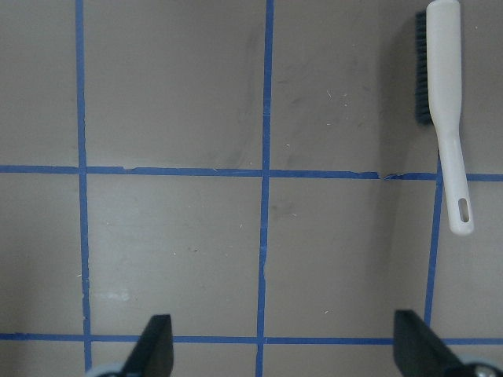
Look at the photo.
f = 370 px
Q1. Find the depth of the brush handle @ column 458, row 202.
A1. 41.8 centimeters.

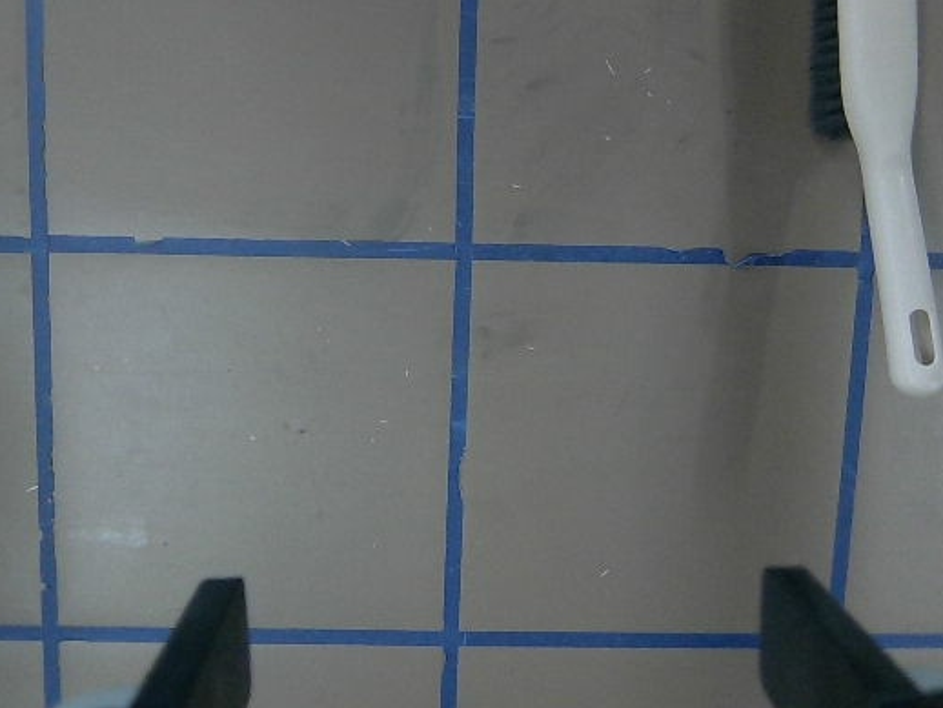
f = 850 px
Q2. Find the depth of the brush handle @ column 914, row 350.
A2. 41.6 centimeters.

